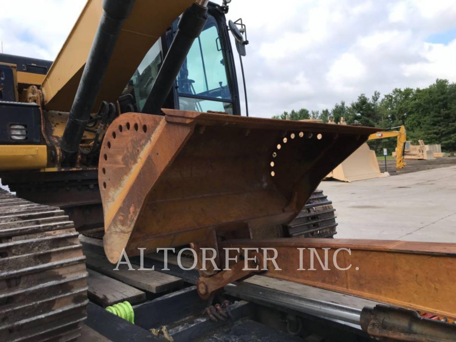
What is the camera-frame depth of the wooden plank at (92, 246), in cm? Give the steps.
Opposite edges: (79, 234), (104, 255)
True size across the line of sight: about 32.7 cm
Apparent size = sqrt((104 - 79)^2 + (255 - 234)^2) = 33 px
Focal length: about 400 px
Depth = focal length * true size / apparent size = 400 * 32.7 / 33 = 396.4 cm
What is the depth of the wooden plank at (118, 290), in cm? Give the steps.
Opposite edges: (87, 276), (145, 300)
True size across the line of sight: about 39.3 cm
Apparent size = sqrt((145 - 87)^2 + (300 - 276)^2) = 63 px
Depth = focal length * true size / apparent size = 400 * 39.3 / 63 = 249.5 cm
